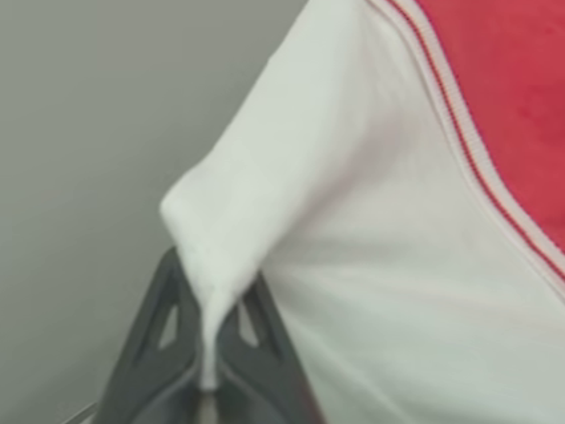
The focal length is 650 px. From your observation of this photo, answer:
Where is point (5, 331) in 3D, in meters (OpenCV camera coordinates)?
(-0.250, 0.109, 0.556)

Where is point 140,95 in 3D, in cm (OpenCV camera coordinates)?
(-11.1, -9.2, 49.7)

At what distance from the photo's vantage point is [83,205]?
0.527 metres

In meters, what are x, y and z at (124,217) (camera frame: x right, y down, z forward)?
(-0.140, 0.005, 0.559)

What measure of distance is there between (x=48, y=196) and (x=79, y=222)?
0.042 m

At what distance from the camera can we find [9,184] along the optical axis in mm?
475

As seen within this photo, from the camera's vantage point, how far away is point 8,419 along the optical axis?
2.041 feet

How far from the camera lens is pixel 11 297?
536 mm

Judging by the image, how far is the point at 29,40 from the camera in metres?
0.422

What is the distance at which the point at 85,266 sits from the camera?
0.566 m

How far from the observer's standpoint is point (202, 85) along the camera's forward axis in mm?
527

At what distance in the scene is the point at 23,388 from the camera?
60.8 centimetres

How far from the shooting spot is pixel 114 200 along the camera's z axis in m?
0.542
